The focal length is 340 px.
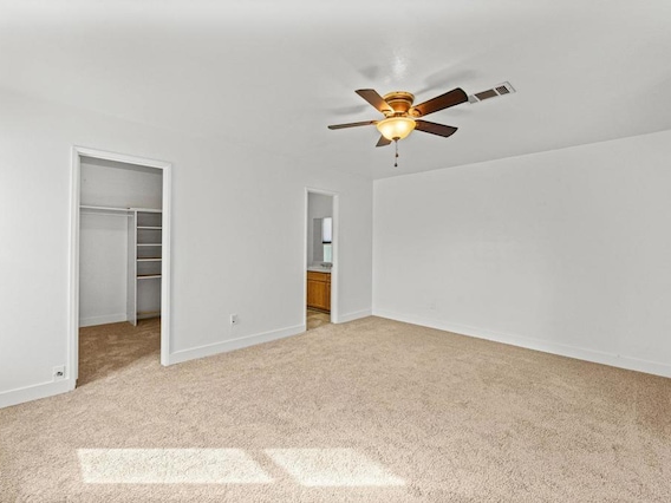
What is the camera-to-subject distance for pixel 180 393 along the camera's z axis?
2.88 meters

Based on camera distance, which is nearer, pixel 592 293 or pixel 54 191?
pixel 54 191

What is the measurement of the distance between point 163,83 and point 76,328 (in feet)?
7.18

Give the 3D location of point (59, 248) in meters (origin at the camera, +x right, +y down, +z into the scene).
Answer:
(-2.33, -0.02, 2.87)

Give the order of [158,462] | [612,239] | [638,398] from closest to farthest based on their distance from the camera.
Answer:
[158,462] → [638,398] → [612,239]

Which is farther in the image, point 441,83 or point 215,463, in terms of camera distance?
point 441,83

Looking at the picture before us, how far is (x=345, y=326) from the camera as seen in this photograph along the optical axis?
17.2 feet

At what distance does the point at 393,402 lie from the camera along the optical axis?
2806mm

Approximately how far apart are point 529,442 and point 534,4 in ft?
8.29

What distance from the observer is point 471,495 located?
177cm

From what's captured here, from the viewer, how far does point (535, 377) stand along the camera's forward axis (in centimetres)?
338

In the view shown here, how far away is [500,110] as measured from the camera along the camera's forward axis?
118 inches

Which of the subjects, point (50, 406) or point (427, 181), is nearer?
point (50, 406)

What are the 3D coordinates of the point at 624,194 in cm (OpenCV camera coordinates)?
(310, -61, 372)

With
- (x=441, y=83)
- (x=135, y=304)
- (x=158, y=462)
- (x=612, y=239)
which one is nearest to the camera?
(x=158, y=462)

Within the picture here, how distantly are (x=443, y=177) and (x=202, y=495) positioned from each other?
4805 mm

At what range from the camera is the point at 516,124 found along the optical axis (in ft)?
10.9

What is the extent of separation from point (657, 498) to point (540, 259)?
116 inches

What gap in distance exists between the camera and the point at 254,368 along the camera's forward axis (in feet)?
11.4

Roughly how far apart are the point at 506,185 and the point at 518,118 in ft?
5.18

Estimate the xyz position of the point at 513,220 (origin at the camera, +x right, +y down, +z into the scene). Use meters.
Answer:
(2.34, -0.41, 4.55)

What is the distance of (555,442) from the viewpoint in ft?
7.41

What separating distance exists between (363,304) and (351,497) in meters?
4.19
